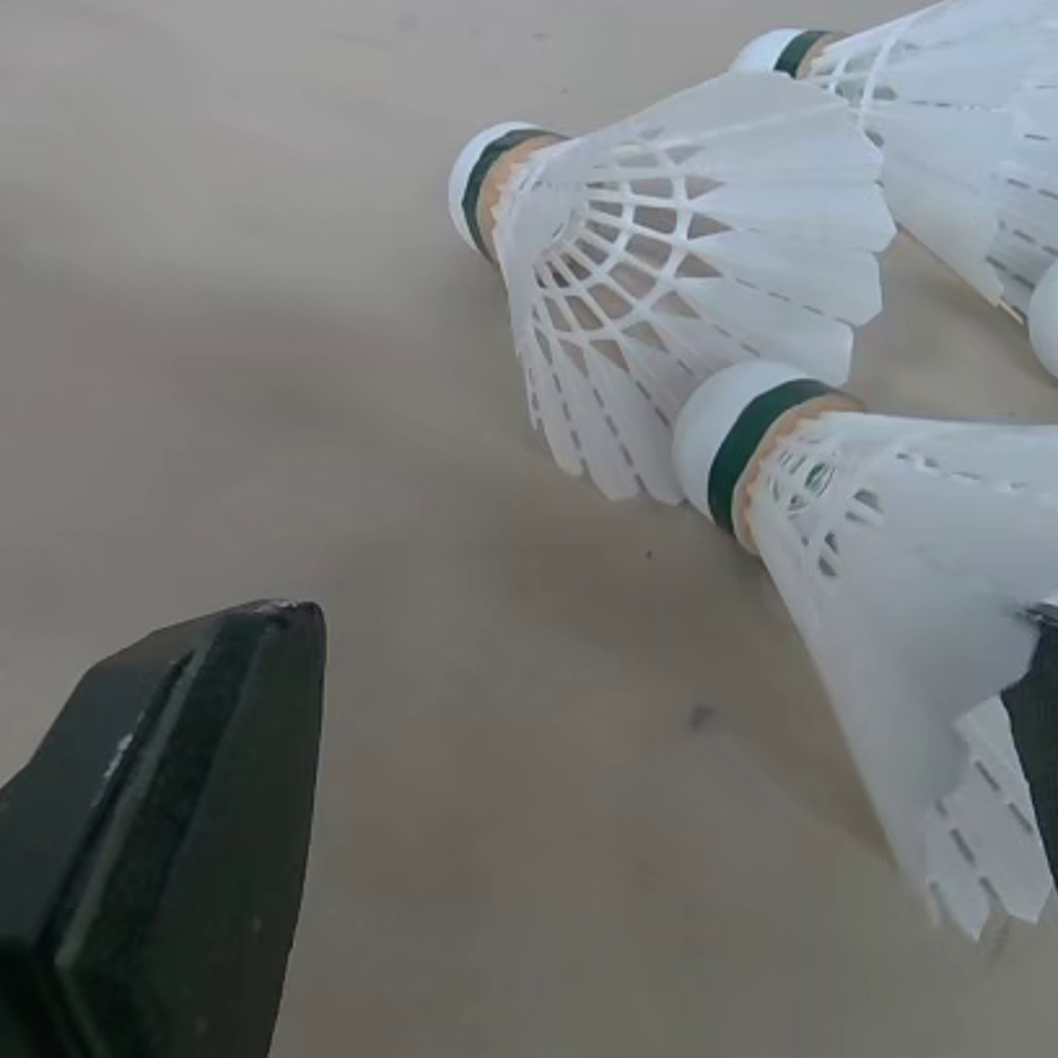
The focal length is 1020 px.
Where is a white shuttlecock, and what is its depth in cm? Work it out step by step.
Pixel: (683, 242)
Edge pixels: (515, 329), (880, 250)
Apparent size = sqrt((880 - 515)^2 + (329 - 250)^2) = 373 px
Actual size: about 5.8 cm
Depth = focal length * actual size / apparent size = 1020 * 5.8 / 373 = 15.9 cm
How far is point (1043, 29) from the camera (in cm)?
16.2
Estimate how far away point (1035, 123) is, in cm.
16.8
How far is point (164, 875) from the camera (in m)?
0.06
